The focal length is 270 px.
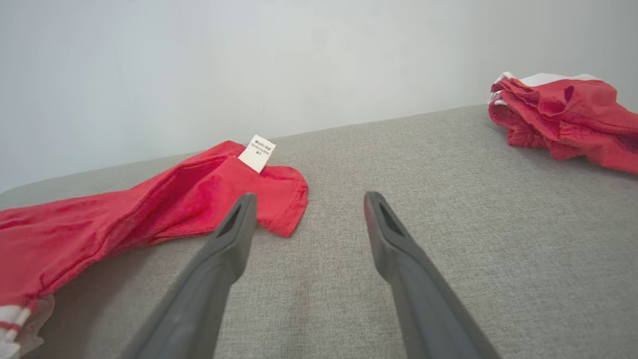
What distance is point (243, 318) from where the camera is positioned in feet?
0.550

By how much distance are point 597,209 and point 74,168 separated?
952mm

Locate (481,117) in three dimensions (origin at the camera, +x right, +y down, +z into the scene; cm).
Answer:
(21.8, -8.3, 36.0)

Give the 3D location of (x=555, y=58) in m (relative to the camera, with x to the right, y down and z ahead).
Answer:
(0.461, -0.237, 0.513)

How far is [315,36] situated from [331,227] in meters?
0.423

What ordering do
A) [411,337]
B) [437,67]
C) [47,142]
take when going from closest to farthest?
[411,337], [437,67], [47,142]

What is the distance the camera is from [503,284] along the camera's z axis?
159 millimetres

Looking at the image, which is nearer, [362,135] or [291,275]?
[291,275]

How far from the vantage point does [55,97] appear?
1.878 feet

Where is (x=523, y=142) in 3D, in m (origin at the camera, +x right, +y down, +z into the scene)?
(0.210, -0.038, 0.272)

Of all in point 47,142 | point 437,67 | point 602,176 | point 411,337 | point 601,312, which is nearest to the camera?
point 411,337

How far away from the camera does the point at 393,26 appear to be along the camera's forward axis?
0.500 metres

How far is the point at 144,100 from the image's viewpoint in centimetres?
57.5

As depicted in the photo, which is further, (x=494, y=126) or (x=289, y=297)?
(x=494, y=126)

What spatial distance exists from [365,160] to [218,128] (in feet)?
1.372

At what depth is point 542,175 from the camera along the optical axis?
9.23 inches

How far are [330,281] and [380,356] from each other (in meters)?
0.056

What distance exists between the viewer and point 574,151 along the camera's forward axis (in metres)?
0.229

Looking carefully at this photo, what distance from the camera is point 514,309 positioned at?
14.5 centimetres

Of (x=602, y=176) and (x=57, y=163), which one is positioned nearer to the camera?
(x=602, y=176)

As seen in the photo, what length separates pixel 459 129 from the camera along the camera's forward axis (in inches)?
13.23

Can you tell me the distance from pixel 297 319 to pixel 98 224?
183mm

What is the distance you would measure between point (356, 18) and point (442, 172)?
0.374 metres
